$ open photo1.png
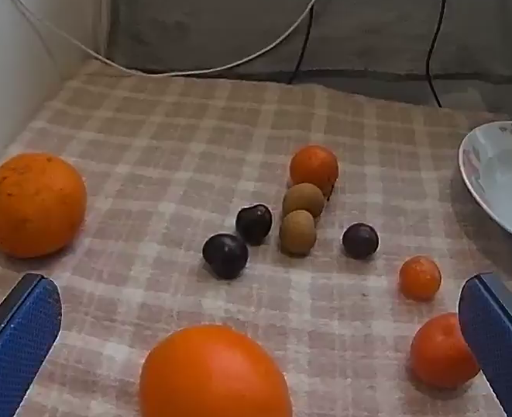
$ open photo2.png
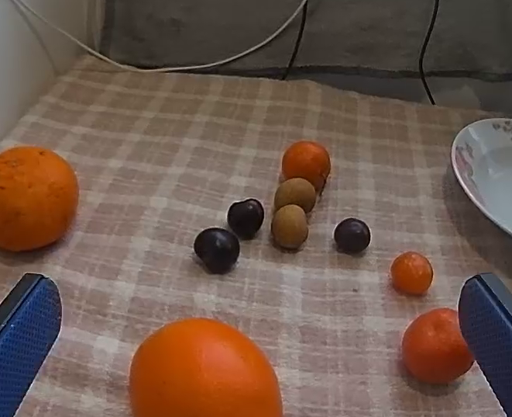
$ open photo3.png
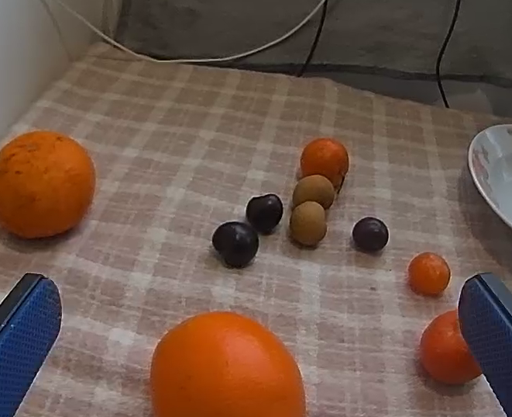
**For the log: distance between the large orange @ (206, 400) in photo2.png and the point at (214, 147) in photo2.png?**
9.8 inches.

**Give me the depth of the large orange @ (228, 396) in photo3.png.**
6.5 inches.

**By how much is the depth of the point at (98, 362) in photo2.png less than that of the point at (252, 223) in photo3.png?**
3.1 inches.

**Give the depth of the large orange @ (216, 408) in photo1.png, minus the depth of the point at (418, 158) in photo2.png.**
-8.9 inches.

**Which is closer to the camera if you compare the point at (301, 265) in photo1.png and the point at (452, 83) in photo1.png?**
The point at (301, 265) in photo1.png.

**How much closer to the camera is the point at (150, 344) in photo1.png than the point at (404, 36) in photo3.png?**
7.8 inches.

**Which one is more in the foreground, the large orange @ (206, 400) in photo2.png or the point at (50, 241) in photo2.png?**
The large orange @ (206, 400) in photo2.png.

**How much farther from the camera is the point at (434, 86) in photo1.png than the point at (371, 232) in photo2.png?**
6.0 inches.

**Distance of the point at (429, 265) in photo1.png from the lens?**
11.0 inches.

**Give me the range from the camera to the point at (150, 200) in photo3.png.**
12.6 inches.

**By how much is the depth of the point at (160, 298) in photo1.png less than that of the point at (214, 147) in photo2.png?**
4.3 inches.

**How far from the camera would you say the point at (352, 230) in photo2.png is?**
12.0 inches.

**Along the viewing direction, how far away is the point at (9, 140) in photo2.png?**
14.3 inches.

